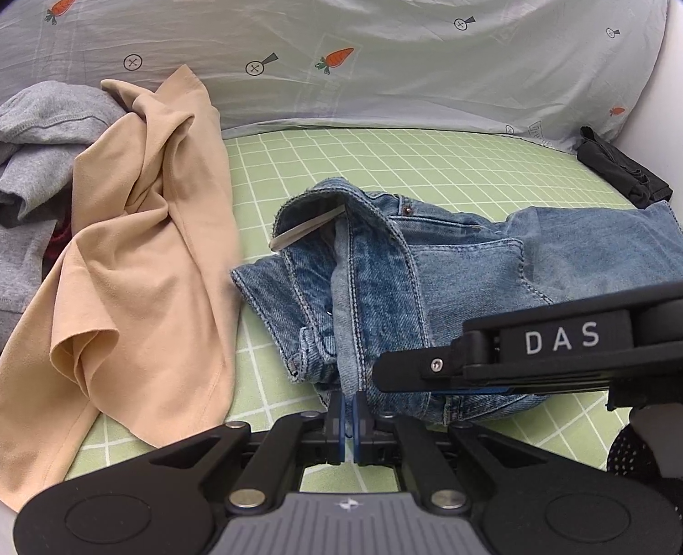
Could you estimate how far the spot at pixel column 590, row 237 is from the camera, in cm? 39.3
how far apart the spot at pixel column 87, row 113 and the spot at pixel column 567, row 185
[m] 0.734
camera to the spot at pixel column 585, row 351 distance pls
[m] 0.066
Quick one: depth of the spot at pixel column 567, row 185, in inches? 21.6
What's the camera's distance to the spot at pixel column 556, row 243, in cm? 36.7
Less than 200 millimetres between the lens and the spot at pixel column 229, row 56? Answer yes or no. No.
